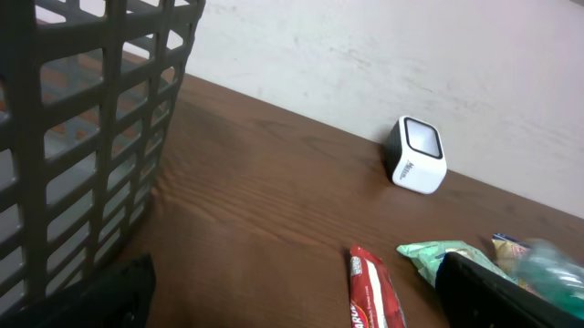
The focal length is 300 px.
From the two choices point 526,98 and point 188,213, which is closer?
point 188,213

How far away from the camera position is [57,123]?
0.322 ft

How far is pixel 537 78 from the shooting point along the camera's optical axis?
21.14 inches

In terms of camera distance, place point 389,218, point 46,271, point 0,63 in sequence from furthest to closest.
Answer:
point 389,218 > point 46,271 > point 0,63

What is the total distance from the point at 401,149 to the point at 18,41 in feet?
1.605

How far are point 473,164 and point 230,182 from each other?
1.774ft

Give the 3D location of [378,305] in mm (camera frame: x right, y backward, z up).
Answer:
(78, -273, -131)

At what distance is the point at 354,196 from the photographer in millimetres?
438

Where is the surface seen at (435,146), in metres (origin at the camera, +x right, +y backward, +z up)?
(0.247, -0.516, 0.032)

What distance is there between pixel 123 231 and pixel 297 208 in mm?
199

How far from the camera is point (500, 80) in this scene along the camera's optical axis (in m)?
0.543

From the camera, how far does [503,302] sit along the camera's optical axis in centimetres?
6.7

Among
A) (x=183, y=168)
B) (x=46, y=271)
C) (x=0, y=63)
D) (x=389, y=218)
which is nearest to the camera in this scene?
(x=0, y=63)

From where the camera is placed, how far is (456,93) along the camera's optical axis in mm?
562

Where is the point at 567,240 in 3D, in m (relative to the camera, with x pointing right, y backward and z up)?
(0.529, -0.569, -0.149)

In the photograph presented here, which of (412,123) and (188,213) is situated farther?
(412,123)

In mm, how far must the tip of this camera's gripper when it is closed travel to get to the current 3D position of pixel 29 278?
115

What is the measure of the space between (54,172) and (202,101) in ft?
1.385

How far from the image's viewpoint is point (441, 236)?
435mm

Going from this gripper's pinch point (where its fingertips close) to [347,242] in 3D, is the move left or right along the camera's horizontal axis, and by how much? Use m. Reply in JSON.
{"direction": "right", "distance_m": 0.064}

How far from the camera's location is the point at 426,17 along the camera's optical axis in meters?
0.498

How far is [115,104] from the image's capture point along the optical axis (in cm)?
12.5

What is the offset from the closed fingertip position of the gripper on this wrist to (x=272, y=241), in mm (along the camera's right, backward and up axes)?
(-22, -221, -49)

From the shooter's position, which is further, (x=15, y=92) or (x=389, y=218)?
(x=389, y=218)

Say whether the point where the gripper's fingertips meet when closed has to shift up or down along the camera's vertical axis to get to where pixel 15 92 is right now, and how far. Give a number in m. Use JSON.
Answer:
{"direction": "up", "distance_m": 0.053}

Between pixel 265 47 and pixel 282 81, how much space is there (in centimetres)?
6.9

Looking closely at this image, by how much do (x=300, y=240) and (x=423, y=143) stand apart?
30.6 centimetres
